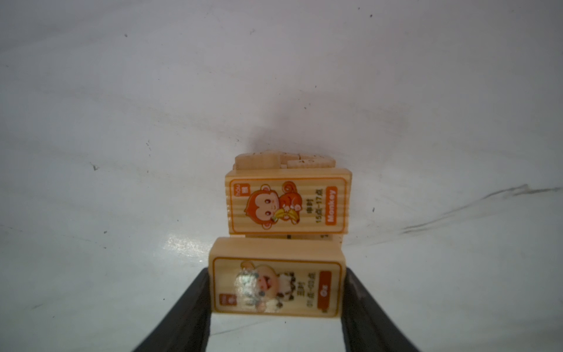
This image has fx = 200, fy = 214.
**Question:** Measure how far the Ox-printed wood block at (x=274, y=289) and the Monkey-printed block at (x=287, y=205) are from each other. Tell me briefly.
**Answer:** Close to 0.035 metres.

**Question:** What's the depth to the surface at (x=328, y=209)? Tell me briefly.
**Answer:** 0.096 metres.

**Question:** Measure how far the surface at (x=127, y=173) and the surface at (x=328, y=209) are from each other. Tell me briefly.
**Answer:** roughly 0.157 metres

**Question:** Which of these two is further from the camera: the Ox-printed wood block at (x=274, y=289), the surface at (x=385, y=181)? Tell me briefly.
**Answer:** Looks like the surface at (x=385, y=181).

